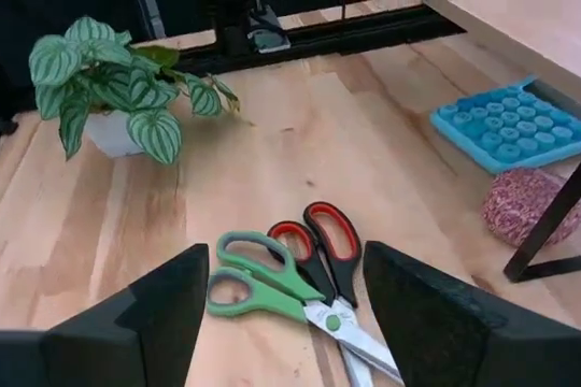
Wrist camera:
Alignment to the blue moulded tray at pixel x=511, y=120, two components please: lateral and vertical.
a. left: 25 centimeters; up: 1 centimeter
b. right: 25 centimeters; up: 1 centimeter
b
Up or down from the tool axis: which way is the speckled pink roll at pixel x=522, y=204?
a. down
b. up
a
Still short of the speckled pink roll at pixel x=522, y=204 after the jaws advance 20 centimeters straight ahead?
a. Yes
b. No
b
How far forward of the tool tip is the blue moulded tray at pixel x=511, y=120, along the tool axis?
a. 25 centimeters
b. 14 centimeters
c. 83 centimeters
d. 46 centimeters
a
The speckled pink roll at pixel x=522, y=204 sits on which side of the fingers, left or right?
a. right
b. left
a
